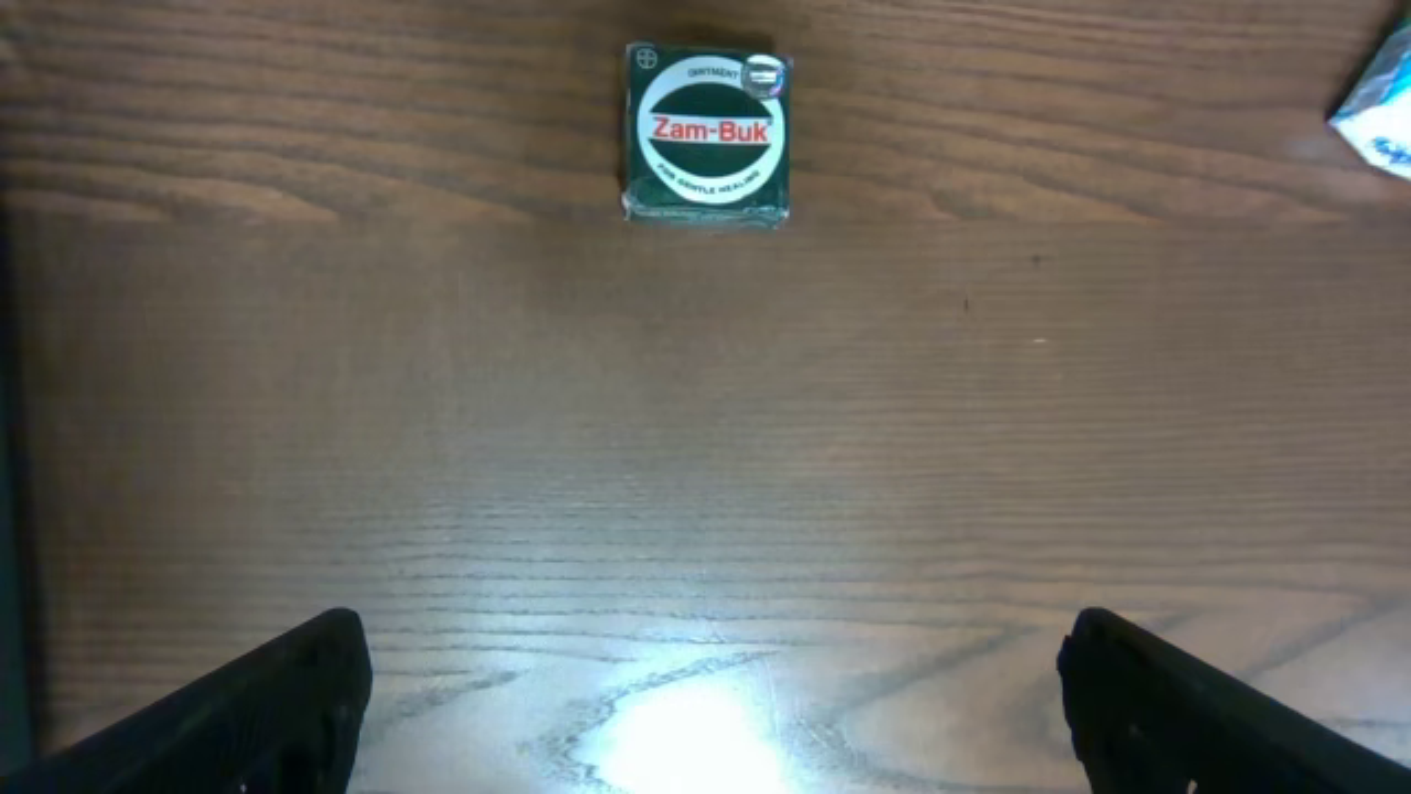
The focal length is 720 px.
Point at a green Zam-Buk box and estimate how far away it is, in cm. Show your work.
Location: (708, 95)
Opposite edges: (705, 224), (710, 50)
Apparent span = sqrt((710 - 705)**2 + (224 - 50)**2) = 174 px
Physical span ~ 6.5 cm
Distance = focal length * physical span / apparent span = 720 * 6.5 / 174 = 26.9 cm
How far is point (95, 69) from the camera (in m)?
0.266
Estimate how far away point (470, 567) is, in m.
0.288
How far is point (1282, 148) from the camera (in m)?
0.326
